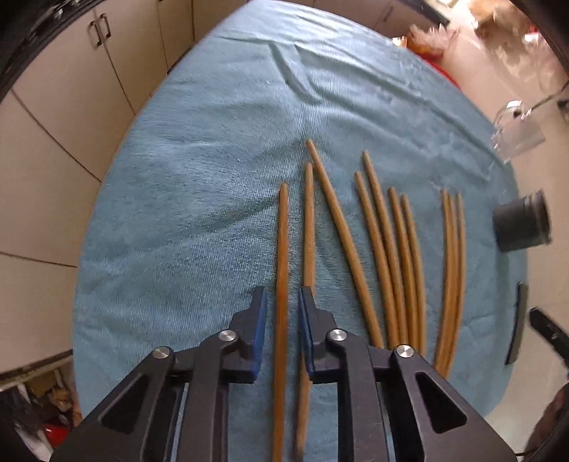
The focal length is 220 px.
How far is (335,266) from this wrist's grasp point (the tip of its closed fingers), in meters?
0.040

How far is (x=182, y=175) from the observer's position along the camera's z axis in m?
0.130

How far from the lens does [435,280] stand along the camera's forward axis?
160 mm

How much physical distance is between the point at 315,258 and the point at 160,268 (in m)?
0.097

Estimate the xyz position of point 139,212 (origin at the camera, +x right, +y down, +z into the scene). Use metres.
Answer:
(-0.092, -0.016, 0.118)

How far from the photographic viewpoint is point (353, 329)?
0.443 ft

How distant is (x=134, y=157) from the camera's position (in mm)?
124

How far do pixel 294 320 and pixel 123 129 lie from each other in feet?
3.798

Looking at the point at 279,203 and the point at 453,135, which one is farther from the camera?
the point at 453,135

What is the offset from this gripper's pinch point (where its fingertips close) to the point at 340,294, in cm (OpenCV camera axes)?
(3.8, 0.3, 0.8)

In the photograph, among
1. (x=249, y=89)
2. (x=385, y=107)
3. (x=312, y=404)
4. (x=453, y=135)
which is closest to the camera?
(x=312, y=404)

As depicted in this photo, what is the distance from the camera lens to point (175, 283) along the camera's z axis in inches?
4.58

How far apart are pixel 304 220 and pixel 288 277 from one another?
38 mm

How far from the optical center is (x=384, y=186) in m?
0.164

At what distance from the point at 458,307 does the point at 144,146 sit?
1.024 feet

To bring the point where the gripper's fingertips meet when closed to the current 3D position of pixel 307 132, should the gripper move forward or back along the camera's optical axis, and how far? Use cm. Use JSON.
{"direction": "forward", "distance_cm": 2.7}

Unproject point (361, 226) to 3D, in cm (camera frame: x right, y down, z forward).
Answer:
(5.7, -0.8, 15.1)

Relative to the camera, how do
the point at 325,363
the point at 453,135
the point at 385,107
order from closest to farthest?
the point at 325,363 → the point at 385,107 → the point at 453,135

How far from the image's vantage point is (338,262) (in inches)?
5.60

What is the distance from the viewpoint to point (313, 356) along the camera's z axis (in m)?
0.073

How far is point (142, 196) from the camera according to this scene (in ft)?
0.396

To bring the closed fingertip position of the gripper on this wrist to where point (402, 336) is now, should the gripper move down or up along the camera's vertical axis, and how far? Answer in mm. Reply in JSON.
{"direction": "down", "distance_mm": 41}

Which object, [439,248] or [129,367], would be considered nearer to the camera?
[129,367]

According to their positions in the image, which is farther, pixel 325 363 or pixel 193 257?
pixel 193 257

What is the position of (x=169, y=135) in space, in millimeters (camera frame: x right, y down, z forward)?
(-83, -75, 133)

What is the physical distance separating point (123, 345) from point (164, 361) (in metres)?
0.072

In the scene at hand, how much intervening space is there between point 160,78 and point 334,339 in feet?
4.729
